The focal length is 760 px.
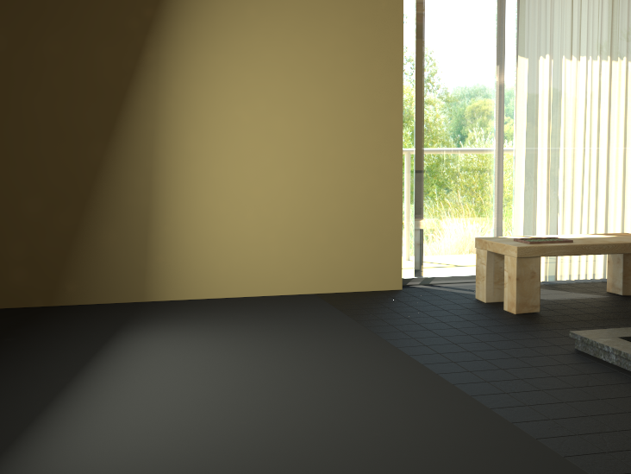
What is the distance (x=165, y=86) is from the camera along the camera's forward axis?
15.8 feet

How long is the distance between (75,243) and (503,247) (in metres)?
2.65

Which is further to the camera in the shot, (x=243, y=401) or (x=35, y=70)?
(x=35, y=70)

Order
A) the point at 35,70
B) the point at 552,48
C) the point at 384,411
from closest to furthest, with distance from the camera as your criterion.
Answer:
the point at 384,411, the point at 35,70, the point at 552,48

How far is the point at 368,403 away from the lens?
294cm

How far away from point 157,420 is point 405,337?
1643 mm

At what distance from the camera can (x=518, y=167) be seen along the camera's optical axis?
5.49 metres

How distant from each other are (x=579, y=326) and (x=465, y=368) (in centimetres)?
114

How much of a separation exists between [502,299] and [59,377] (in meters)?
2.86

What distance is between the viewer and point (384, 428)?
8.79 ft

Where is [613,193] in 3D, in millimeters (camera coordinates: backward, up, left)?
(-5712, 319, -2177)

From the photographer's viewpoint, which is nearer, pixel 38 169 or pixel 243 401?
pixel 243 401

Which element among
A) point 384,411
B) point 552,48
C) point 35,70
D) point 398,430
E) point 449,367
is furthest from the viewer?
point 552,48

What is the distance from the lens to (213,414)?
9.17 ft

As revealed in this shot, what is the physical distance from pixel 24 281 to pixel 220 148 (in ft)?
4.90

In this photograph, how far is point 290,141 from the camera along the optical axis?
507 centimetres

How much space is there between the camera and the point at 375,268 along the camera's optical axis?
209 inches

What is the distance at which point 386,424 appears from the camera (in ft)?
8.92

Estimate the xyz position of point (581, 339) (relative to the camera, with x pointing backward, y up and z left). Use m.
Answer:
(-3.70, -0.48, -1.25)

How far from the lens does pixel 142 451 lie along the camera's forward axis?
244 centimetres

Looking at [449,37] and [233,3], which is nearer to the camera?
[233,3]

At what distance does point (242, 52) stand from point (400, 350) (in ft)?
7.52

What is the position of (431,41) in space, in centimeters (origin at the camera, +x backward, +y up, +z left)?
(-544, 139, -82)
